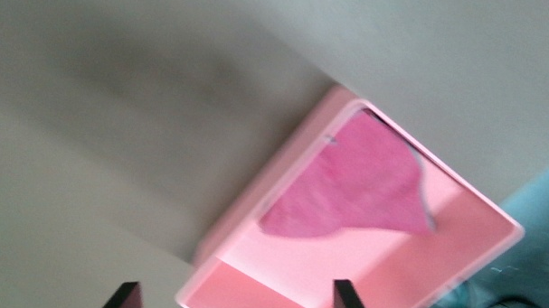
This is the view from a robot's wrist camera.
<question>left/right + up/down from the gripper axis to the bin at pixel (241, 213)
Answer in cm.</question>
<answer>1.0 cm left / 2.8 cm down.</answer>
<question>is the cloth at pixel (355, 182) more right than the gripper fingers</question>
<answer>Yes.</answer>
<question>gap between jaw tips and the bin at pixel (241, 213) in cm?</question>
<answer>About 23.4 cm.</answer>
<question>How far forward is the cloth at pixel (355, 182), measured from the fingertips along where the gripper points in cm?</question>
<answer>About 28.0 cm.</answer>
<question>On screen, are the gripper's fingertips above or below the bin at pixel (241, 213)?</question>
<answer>Below.</answer>
